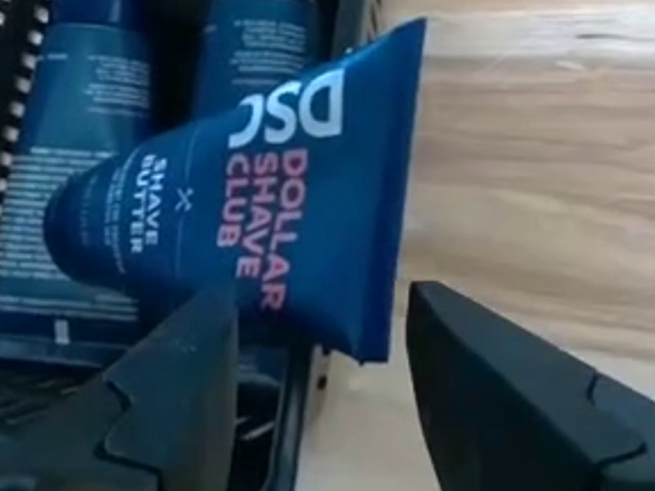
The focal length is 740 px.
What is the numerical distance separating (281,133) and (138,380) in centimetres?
4.9

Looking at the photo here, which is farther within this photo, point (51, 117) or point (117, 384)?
point (51, 117)

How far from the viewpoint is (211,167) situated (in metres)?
0.118

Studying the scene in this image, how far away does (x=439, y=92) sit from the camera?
0.176m

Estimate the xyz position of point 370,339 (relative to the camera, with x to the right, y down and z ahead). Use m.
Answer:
(0.006, 0.012, 0.101)

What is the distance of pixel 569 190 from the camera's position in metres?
0.163

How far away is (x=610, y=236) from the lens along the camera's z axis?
15.9 cm

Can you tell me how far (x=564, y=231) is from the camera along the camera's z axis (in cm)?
16.2

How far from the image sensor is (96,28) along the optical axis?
17.9 cm

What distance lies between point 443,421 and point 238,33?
0.104 meters

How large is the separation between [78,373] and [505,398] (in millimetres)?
122

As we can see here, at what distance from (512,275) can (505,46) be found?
53mm

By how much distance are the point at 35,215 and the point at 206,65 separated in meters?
0.056

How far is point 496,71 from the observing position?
173 millimetres

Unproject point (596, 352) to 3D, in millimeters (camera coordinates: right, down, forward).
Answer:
(54, 21, 156)

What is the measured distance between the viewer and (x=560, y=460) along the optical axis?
6.7cm

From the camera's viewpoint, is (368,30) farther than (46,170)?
No

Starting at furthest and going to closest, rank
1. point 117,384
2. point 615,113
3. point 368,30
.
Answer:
point 615,113, point 368,30, point 117,384

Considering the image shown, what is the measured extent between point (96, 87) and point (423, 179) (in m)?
0.083

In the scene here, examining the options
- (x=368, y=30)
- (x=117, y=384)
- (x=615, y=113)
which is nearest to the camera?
(x=117, y=384)

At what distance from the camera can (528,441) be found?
73 millimetres

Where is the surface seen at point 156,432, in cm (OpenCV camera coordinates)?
(-1.5, 1.6, 6.4)

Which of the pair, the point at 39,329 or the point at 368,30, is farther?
the point at 39,329
